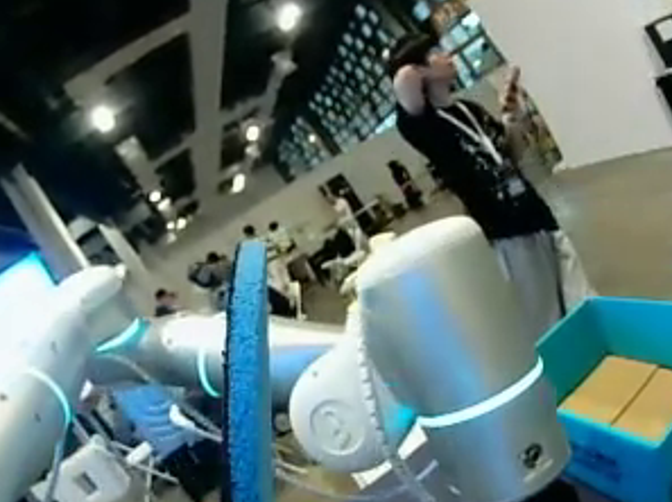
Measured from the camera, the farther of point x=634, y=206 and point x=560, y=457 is point x=634, y=206.
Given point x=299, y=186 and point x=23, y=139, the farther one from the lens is point x=299, y=186.
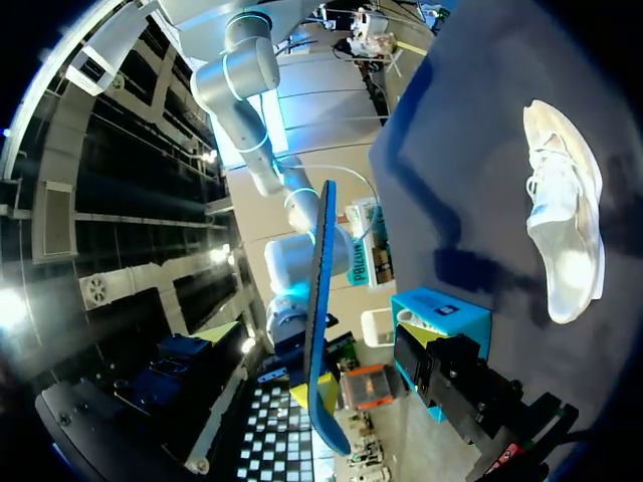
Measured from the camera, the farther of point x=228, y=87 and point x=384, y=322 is point x=384, y=322.
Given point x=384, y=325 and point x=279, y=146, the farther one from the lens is point x=384, y=325.
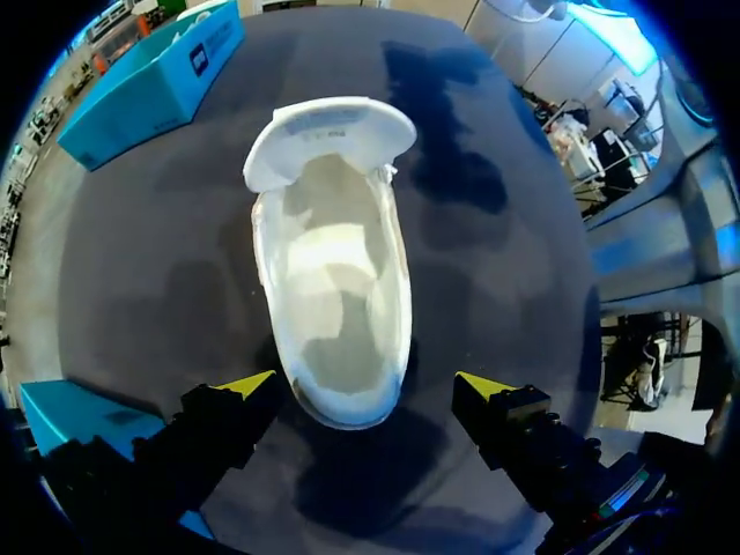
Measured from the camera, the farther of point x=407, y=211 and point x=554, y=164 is point x=554, y=164.
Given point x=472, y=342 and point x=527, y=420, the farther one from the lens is point x=472, y=342.
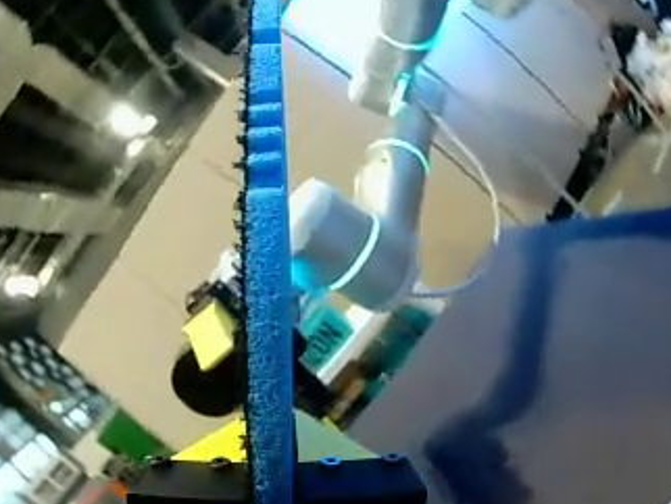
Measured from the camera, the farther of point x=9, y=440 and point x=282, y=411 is point x=9, y=440.
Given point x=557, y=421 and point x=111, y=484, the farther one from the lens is point x=111, y=484.
